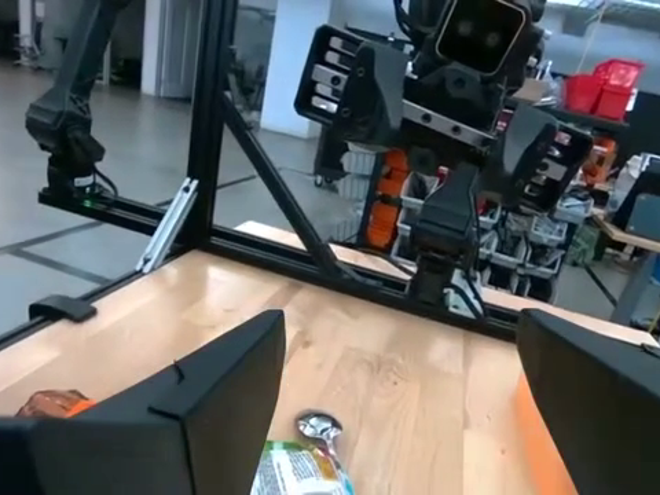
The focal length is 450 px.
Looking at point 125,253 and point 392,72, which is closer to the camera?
point 392,72

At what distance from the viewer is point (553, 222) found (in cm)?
200.9

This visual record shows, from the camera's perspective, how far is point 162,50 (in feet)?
17.852

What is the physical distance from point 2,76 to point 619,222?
253.79 inches

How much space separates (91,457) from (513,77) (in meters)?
0.298

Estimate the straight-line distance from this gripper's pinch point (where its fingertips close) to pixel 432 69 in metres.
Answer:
0.217

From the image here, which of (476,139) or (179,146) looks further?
(179,146)

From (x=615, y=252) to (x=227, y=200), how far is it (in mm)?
3206

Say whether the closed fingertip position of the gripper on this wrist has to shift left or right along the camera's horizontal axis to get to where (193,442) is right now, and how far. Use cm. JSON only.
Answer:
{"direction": "left", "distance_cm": 3.6}

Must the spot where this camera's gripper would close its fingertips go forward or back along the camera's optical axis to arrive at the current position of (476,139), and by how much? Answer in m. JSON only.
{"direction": "forward", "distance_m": 0.164}

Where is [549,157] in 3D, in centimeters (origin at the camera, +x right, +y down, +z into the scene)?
(14.1, -5.8, 27.6)

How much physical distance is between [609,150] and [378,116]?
212.9cm

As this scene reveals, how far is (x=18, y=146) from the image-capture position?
4023 mm

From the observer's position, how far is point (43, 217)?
276.2 cm

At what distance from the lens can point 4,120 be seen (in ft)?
15.263

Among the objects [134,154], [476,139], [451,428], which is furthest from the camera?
[134,154]

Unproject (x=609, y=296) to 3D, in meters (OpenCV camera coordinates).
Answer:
(2.017, 0.352, 3.064)

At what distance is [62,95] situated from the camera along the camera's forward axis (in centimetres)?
68.2

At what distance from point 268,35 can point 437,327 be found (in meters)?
5.065

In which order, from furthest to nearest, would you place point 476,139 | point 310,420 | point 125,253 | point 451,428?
point 125,253 → point 451,428 → point 310,420 → point 476,139

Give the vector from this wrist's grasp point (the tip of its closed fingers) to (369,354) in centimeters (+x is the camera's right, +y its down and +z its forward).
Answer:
(2.9, 10.4, 40.5)

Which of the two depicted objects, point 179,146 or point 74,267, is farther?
point 179,146

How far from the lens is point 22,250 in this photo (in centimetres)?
233.8

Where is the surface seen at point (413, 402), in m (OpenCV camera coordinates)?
(0.085, 0.156, 0.444)

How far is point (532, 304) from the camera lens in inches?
28.89

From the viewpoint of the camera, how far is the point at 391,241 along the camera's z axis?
2.663 meters

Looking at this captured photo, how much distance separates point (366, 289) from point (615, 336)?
0.395m
